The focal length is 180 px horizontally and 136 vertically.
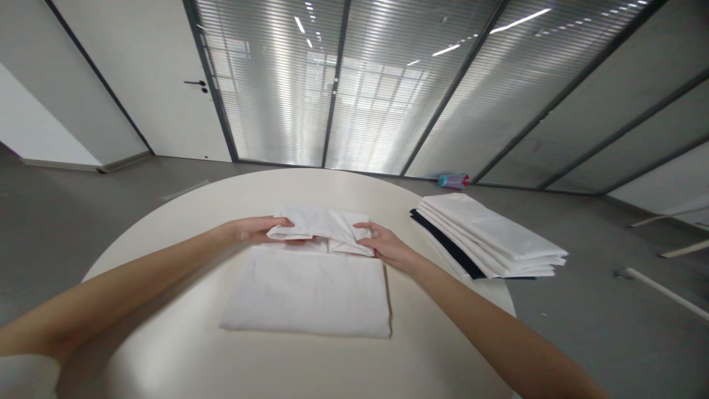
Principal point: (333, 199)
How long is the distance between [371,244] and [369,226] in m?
0.058

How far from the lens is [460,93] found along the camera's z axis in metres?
2.918

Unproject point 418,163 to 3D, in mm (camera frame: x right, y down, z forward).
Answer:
(1165, -665, 2413)

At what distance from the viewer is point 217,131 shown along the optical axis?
1.883 m

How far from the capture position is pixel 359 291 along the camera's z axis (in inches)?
11.22

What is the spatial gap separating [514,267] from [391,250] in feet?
0.647

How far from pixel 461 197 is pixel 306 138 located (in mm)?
4738

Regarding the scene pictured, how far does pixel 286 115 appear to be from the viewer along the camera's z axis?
3671mm

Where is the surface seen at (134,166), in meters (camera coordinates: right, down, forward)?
(-2.045, -0.454, 1.802)

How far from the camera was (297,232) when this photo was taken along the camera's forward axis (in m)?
0.337

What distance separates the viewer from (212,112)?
1.729 meters

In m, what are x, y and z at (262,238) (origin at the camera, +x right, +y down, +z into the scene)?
(-0.146, 0.106, 0.359)

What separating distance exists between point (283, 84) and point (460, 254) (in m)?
4.023

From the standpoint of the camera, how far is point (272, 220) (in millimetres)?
336

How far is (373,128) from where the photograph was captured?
6.468 meters

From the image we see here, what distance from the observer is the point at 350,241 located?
362 mm
